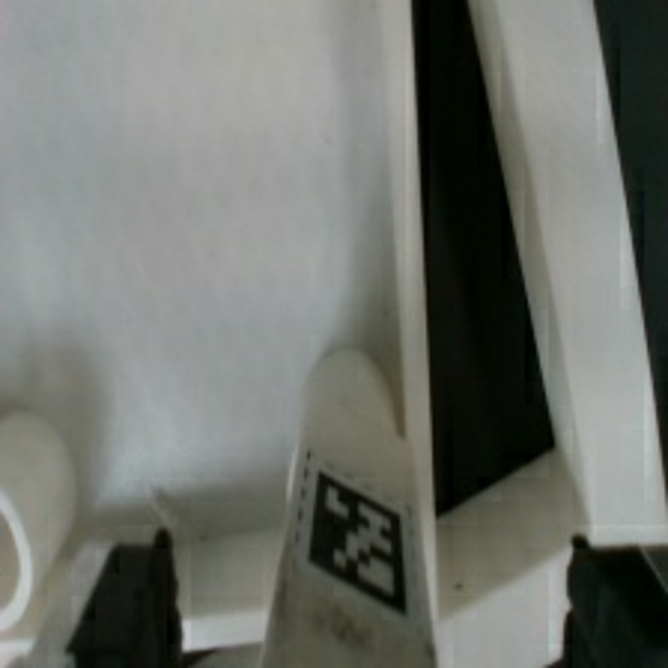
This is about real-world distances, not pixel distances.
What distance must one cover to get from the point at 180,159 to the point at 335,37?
52 millimetres

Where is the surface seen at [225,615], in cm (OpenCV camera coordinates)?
(-3.5, 5.0, 14.7)

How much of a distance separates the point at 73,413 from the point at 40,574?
3.1 centimetres

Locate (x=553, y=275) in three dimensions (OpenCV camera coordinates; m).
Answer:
(0.055, -0.008, 0.121)

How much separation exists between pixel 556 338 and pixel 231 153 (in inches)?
3.87

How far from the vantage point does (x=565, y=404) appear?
0.131 meters

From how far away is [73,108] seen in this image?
146mm

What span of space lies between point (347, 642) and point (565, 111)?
86mm

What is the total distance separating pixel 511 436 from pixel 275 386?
80 millimetres

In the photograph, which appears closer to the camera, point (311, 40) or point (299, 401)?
point (311, 40)

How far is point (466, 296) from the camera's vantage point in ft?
0.496

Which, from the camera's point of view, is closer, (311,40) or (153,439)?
(311,40)

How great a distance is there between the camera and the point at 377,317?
152 mm

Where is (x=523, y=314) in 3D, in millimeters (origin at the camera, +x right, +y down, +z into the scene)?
(59, -3, 151)

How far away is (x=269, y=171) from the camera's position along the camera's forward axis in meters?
0.146

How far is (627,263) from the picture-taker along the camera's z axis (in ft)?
0.390

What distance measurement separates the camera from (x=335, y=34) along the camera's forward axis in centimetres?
13.8

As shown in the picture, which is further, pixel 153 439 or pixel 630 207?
pixel 153 439

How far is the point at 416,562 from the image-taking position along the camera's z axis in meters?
0.102

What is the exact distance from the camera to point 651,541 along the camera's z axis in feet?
0.437

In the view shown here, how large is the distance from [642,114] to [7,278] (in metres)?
0.202
